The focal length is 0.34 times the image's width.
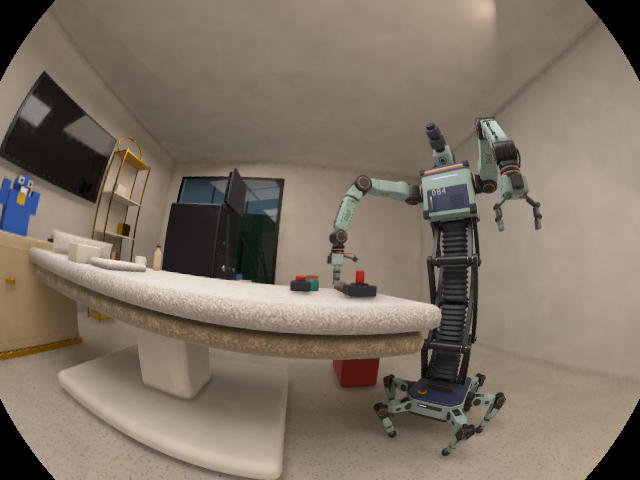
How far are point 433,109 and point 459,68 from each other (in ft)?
2.48

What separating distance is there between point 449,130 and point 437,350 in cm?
299.0

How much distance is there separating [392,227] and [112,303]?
13.542 feet

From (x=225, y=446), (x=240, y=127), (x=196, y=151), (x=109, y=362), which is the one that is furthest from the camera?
(x=196, y=151)

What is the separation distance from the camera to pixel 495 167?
28.22 inches

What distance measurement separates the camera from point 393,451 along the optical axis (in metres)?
0.65

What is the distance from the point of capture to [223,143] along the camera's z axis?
10.724 feet

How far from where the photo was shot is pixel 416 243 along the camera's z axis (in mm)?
3987

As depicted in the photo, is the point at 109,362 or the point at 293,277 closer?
the point at 109,362

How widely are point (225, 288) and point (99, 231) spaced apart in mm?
2390

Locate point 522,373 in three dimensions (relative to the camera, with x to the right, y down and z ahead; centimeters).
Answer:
(180.6, 119.0, 103.0)

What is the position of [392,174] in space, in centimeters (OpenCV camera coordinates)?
(150.1, -135.6, 414.9)

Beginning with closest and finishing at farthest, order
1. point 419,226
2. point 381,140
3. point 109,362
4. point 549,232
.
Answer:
point 109,362
point 549,232
point 381,140
point 419,226

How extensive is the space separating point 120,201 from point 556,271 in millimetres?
5226

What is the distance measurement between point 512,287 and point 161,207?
5812 millimetres

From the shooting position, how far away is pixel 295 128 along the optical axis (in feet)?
9.60

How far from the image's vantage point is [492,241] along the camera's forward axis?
2.12 meters

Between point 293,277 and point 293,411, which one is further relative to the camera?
point 293,277

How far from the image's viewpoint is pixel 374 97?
216.9 cm

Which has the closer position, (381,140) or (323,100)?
(323,100)

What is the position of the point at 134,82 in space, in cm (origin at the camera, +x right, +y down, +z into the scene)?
(-240.1, -203.8, 148.5)

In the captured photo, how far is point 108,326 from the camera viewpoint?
1483 millimetres

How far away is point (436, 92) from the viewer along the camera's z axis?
6.114 ft
